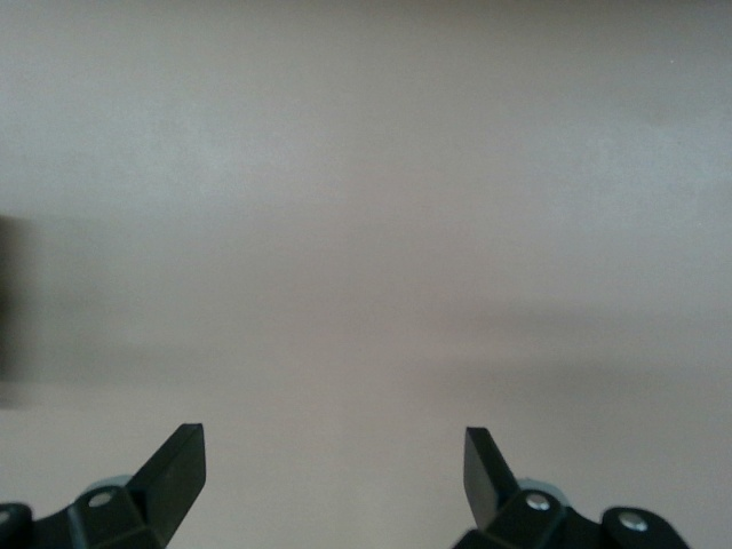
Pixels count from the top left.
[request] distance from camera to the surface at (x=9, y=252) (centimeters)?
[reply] approximately 55cm
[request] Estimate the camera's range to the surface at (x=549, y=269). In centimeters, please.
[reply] approximately 54cm
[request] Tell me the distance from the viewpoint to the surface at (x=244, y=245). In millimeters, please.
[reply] approximately 540mm
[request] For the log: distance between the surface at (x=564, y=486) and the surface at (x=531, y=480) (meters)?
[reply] approximately 0.04m
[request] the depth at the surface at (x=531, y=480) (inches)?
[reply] approximately 22in
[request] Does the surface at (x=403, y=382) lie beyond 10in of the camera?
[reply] yes
